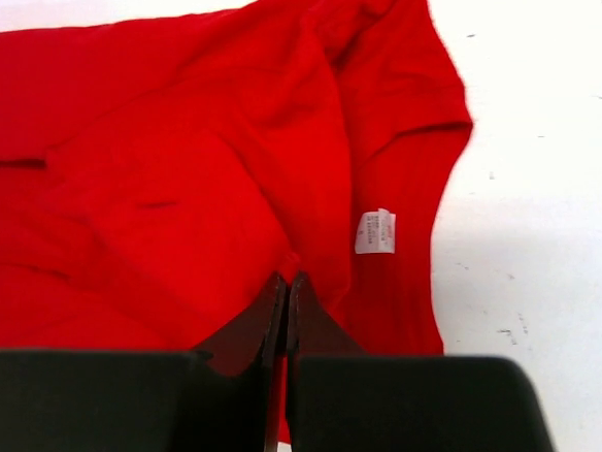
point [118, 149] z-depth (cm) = 24.8
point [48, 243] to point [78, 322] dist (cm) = 5.9
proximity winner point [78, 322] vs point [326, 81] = point [326, 81]
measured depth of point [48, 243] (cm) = 28.0
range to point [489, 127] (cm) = 24.2
